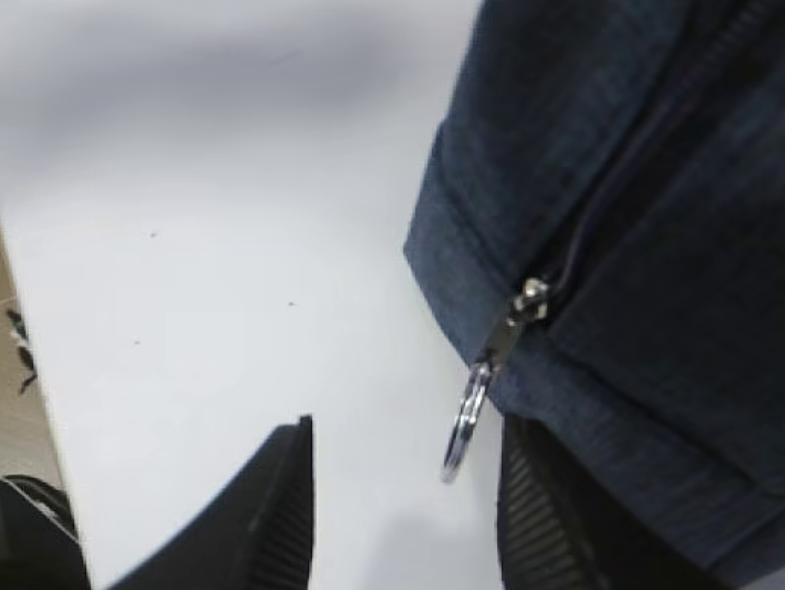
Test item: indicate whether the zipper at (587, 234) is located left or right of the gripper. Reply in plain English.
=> To line up with the zipper at (587, 234), the gripper must shift right.
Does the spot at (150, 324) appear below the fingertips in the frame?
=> No.
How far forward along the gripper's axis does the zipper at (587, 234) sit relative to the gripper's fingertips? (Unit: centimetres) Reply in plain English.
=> Projected onto the approach axis, the distance from the fingertips to the zipper at (587, 234) comes to 0.6 cm.
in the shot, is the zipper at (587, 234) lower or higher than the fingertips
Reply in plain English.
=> The zipper at (587, 234) is higher in the shot.
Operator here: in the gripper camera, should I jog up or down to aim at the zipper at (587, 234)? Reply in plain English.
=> In the camera picture, the vertical way to aim at the zipper at (587, 234) is up.
